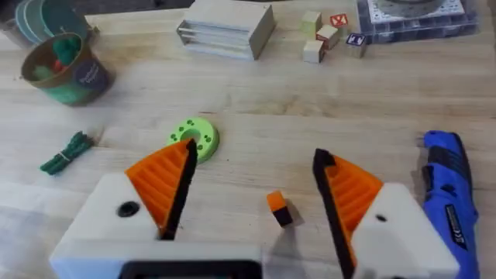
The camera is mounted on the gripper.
Q: Measure the green vegetable at (67, 152) to the bucket at (68, 68), straight line.
A: Roughly 159 millimetres in a straight line.
Q: Which of the green vegetable at (67, 152) and the blue screwdriver at (451, 197) is the camera farther from?
A: the green vegetable
Q: Would you mind estimating how wide the bucket at (68, 68) is?
A: It measures about 118 millimetres.
